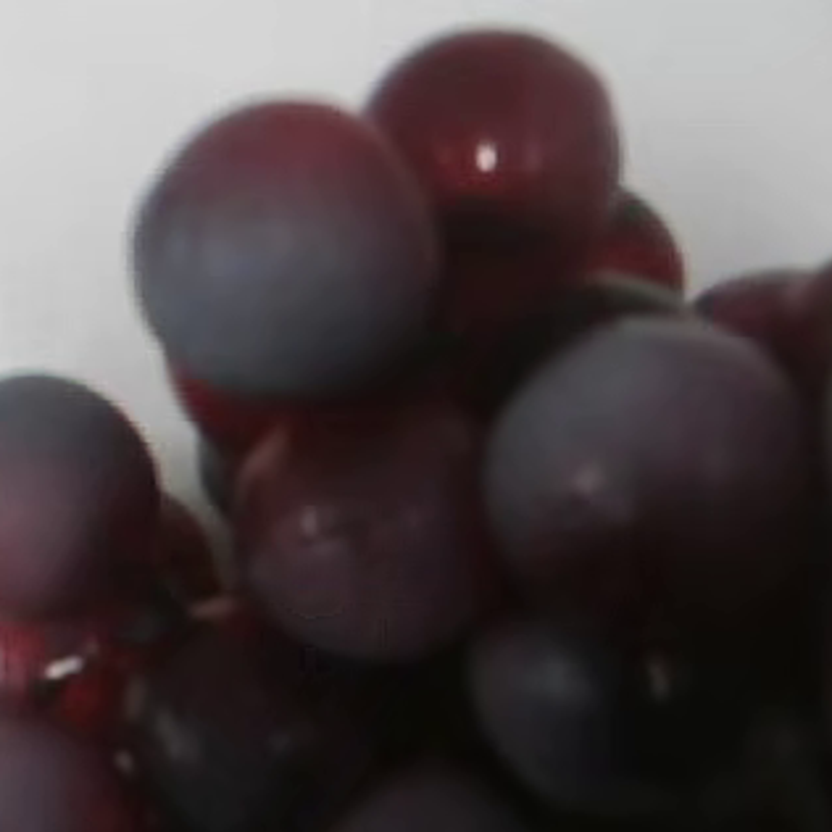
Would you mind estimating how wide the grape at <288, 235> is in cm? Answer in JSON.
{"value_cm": 1.8}
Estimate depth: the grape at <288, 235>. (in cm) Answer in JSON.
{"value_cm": 7.1}
